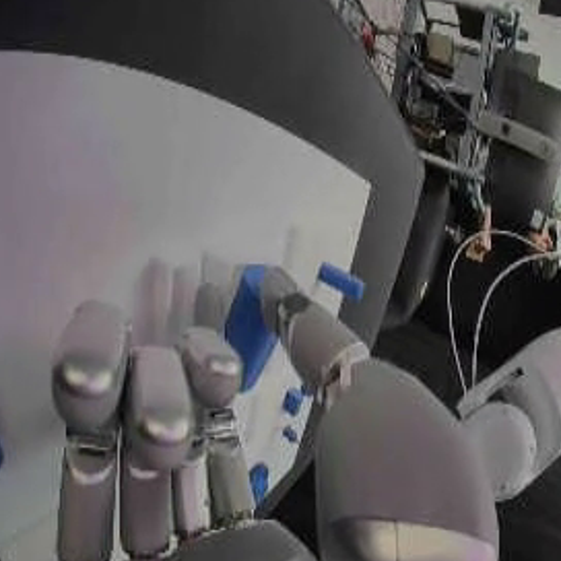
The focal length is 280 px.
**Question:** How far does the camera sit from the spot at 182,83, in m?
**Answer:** 0.114 m

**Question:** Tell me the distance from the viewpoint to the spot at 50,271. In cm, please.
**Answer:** 8.4 cm

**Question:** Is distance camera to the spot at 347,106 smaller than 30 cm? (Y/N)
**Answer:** Y

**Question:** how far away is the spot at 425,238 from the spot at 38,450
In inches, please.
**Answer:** 61.1 in

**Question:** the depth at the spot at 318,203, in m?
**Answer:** 0.240 m

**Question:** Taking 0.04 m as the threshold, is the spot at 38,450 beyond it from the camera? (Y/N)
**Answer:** Y

